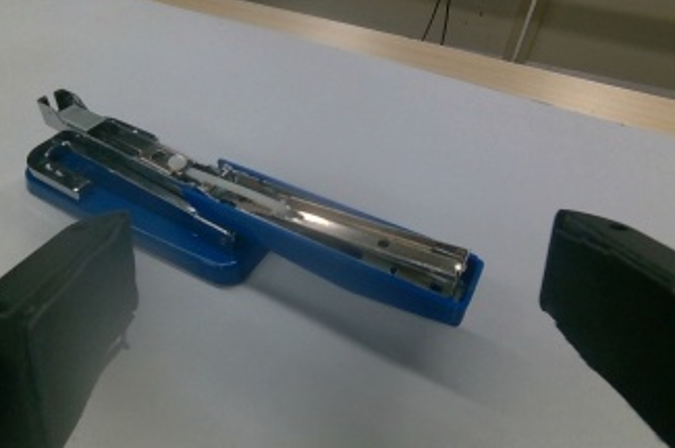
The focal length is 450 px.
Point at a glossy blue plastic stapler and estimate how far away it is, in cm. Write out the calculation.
Position in the image: (219, 214)
Edges: (221, 283), (263, 177)
Size in pixels = sqrt((263 - 221)^2 + (283 - 177)^2) = 114 px
Actual size ≈ 4.6 cm
Distance = focal length * actual size / size in pixels = 450 * 4.6 / 114 = 18.2 cm
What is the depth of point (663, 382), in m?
0.07
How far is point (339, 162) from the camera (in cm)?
24.6
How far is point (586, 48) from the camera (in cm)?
122.1
